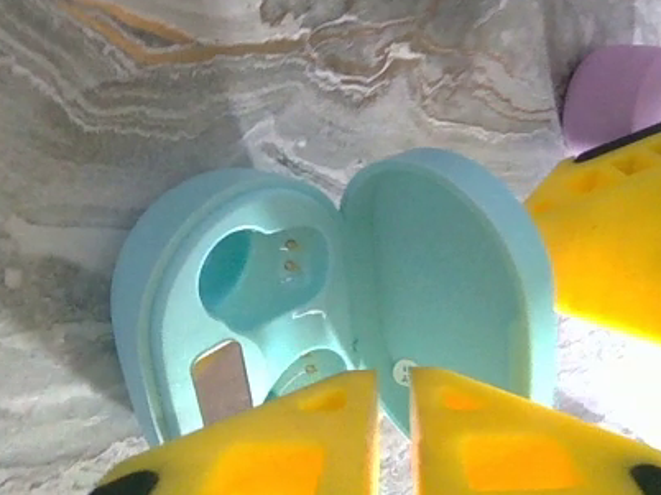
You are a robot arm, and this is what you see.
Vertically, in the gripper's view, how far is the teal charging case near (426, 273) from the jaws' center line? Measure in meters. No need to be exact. 0.01 up
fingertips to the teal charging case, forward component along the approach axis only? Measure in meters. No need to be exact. 0.02
